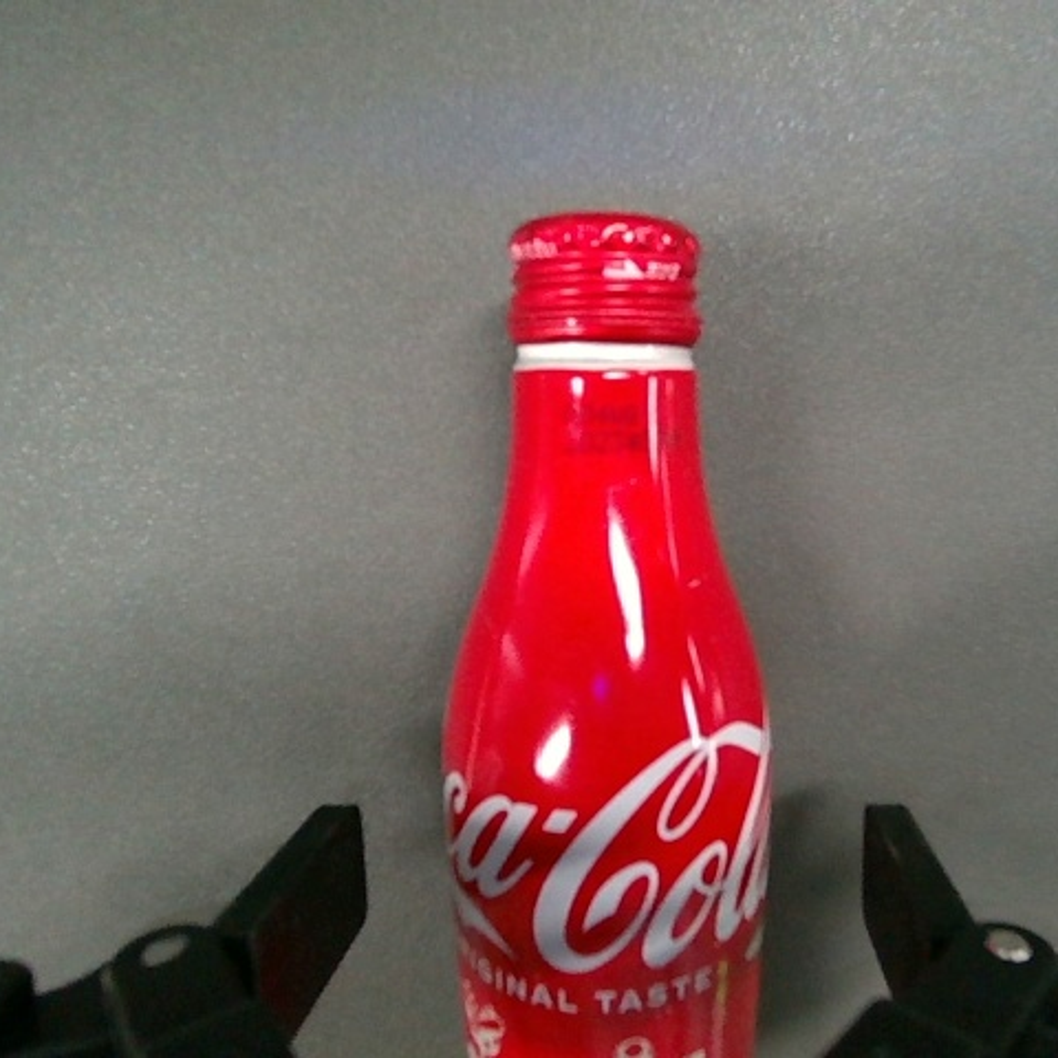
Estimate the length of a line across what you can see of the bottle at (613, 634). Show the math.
True size ≈ 4.1 cm
Opposite edges: (466, 634), (750, 634)
Size in the image = 750 - 466 = 284 px
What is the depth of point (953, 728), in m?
0.166
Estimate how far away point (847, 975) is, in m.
0.174
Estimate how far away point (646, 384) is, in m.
0.115
